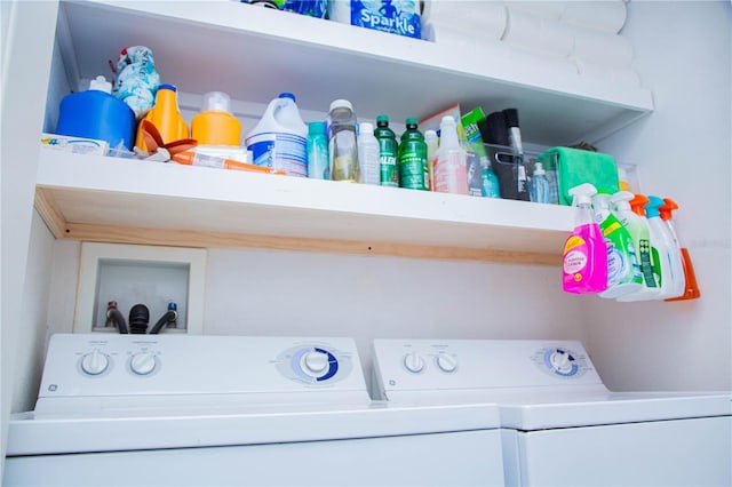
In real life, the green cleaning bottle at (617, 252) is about 24 centimeters long.
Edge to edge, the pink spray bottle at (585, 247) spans 10 centimeters.
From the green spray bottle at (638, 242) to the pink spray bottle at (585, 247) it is 15 centimeters.
